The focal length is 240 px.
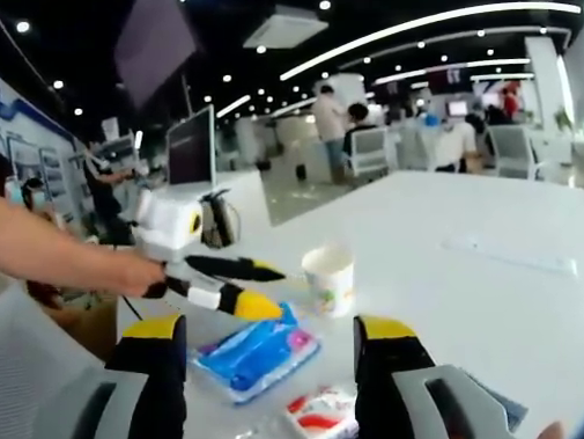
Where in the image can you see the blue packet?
(256, 358)

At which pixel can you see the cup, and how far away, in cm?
(331, 277), 29.1 cm

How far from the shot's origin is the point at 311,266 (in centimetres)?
33.4

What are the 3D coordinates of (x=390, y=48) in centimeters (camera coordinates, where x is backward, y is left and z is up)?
(-383.1, -211.9, 342.8)

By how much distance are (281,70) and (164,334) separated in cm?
536.5

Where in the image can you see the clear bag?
[301, 424]

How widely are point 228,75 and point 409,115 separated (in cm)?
345.6

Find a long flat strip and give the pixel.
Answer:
[508,256]

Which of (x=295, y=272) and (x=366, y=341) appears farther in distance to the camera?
(x=295, y=272)

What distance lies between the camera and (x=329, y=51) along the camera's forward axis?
3863mm

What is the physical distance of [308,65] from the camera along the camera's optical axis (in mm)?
4334

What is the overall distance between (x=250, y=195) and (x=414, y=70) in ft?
14.520

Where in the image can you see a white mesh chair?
(7, 355)

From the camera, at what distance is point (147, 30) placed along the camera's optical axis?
1.754 ft

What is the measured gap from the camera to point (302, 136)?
15.865ft

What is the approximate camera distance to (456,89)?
2185 millimetres

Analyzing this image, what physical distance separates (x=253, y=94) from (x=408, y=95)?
3129mm

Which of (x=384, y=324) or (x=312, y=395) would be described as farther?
(x=312, y=395)

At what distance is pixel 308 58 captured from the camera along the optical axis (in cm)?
411.6

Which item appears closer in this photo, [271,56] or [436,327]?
[436,327]

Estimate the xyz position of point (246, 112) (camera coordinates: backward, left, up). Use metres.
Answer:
(-4.696, 0.901, 2.208)

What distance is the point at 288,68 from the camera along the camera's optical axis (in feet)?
14.492
